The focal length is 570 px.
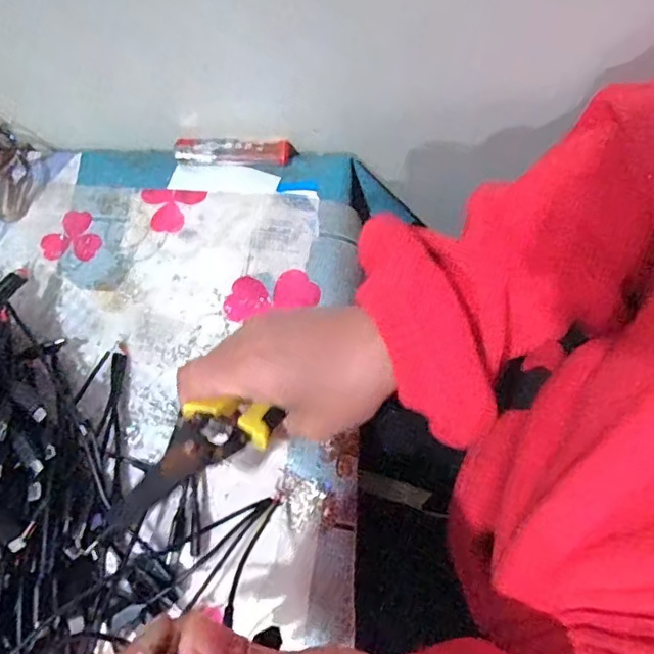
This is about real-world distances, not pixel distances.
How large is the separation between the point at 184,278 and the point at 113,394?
91 mm

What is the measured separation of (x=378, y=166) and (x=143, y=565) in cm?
32.4

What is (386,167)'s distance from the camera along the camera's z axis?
1.469 ft

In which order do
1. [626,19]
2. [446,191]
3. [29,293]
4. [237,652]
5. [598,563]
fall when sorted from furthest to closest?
[446,191]
[29,293]
[626,19]
[598,563]
[237,652]

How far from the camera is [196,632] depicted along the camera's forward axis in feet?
0.55

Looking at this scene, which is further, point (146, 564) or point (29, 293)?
point (29, 293)

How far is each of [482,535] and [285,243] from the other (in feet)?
0.77

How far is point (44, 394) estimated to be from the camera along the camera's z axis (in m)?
0.34

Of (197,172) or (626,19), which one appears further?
(197,172)

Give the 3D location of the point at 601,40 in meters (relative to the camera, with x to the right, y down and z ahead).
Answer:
(0.165, -0.172, 0.344)

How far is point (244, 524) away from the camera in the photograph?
341 millimetres

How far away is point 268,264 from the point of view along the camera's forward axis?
0.40 m

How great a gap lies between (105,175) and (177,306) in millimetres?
123

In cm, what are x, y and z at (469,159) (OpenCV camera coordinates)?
(10.9, -12.8, 43.6)

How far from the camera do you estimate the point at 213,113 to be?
16.99 inches

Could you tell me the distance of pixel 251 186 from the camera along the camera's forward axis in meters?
0.42

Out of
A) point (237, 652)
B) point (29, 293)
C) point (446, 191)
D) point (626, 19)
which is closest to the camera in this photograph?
point (237, 652)

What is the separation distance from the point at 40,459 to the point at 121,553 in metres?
0.07

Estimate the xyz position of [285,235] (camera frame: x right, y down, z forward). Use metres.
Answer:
(-0.029, -0.065, 0.404)

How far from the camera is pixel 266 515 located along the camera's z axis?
0.34m

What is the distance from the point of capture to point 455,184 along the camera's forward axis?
0.46 metres

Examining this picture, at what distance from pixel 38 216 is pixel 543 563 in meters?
0.40

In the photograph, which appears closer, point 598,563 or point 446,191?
point 598,563
